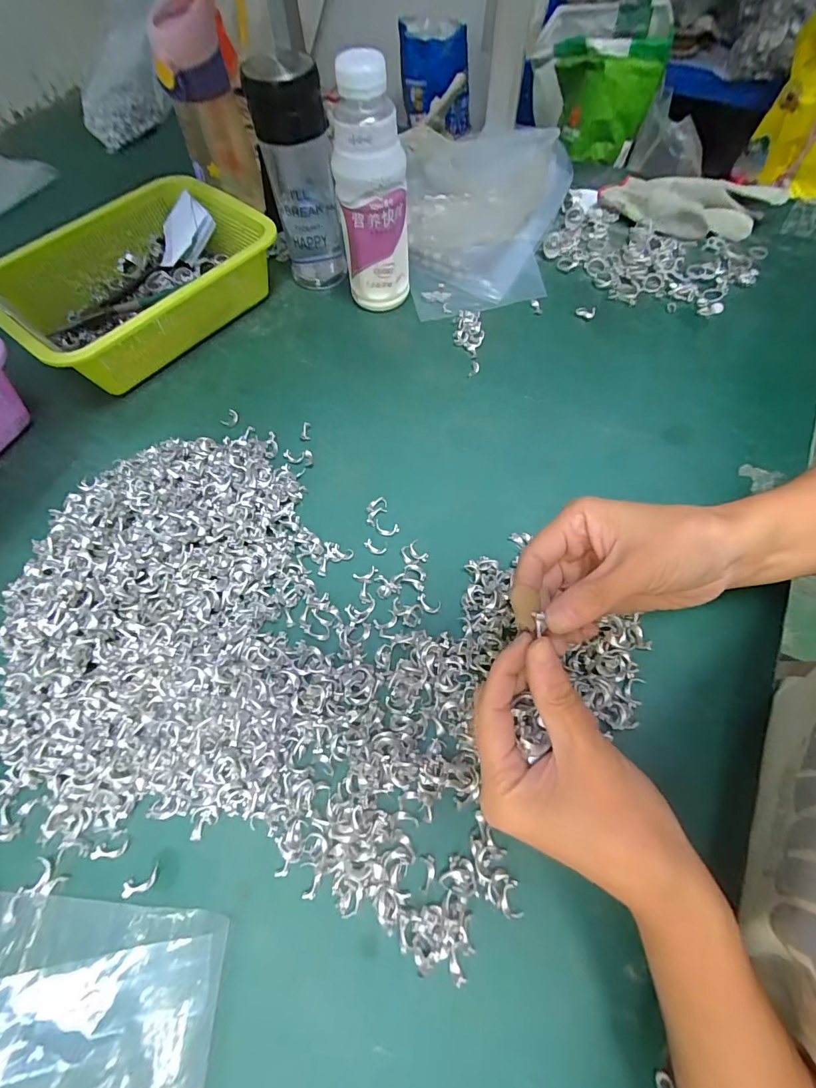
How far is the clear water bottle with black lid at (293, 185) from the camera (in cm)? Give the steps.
Edge pixels: (273, 53), (331, 286)
Real size: about 25.2 cm
Size in the image = sqrt((331 - 273)^2 + (286 - 53)^2) = 240 px
Focal length: about 440 px
Distance from the camera = focal length * real size / size in the image = 440 * 25.2 / 240 = 46.2 cm
